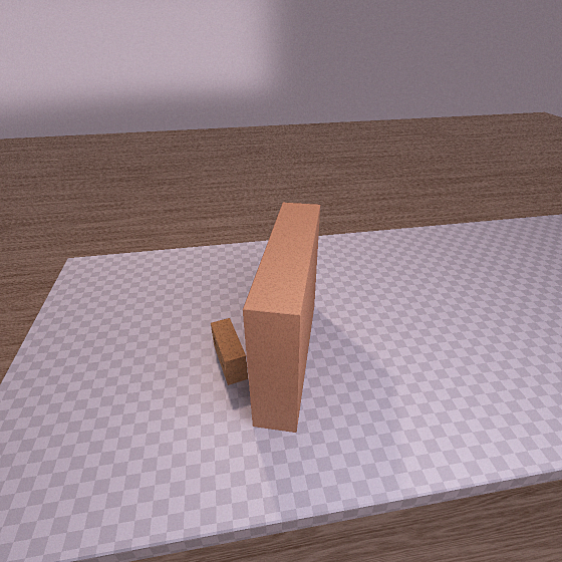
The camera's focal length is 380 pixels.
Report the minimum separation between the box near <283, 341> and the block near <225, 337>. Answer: around 23 millimetres
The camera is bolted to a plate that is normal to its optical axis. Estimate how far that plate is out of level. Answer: around 54°
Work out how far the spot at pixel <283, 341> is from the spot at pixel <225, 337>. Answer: around 182 millimetres
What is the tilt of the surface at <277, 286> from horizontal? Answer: around 0°
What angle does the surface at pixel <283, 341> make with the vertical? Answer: around 0°
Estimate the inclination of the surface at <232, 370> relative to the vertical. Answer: around 0°
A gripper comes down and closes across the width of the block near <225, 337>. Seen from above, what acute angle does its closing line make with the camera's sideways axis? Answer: around 21°
